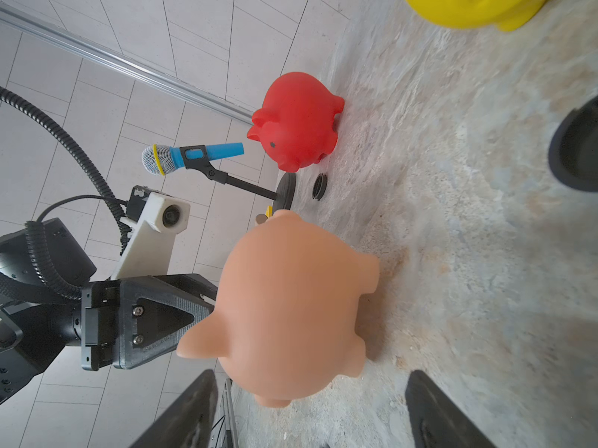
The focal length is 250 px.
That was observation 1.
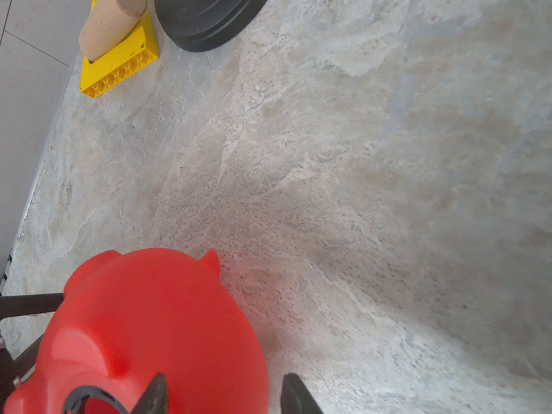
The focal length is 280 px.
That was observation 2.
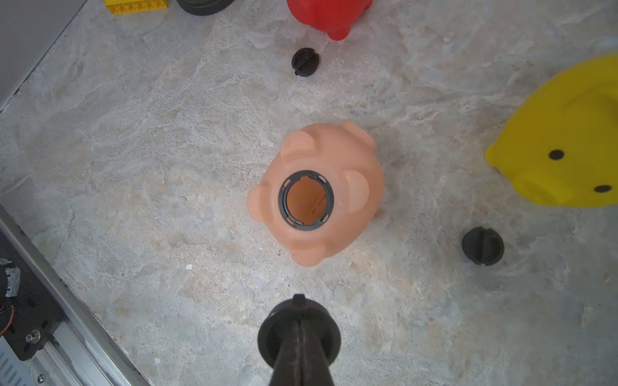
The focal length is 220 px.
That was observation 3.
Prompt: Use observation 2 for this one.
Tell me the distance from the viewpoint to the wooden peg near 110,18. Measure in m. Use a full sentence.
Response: Looking through the camera, the wooden peg near 110,18 is about 0.217 metres away.

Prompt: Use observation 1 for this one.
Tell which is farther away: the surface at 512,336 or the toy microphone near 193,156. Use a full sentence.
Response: For the surface at 512,336 versus the toy microphone near 193,156, the deeper object is the toy microphone near 193,156.

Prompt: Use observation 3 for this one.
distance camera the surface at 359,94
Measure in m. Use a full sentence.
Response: Seen from the camera, the surface at 359,94 lies at a depth of 0.277 metres.

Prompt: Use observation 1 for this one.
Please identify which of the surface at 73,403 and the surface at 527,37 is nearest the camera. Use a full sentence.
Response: Looking at the surface at 73,403 and the surface at 527,37, the camera sits closer to the surface at 527,37.

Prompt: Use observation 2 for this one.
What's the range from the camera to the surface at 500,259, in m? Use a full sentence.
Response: From the look of it, the surface at 500,259 is 0.143 metres from the camera.

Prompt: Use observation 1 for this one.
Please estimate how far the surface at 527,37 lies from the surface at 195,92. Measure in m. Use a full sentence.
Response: Between the surface at 527,37 and the surface at 195,92, the distance is 0.830 metres.

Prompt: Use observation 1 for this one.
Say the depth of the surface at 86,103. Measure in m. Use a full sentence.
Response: The surface at 86,103 sits 0.732 metres from the camera.

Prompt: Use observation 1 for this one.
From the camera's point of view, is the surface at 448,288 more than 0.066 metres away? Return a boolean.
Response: True

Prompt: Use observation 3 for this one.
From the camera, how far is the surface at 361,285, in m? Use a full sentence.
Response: Along the camera's viewing axis, the surface at 361,285 is 0.243 metres out.

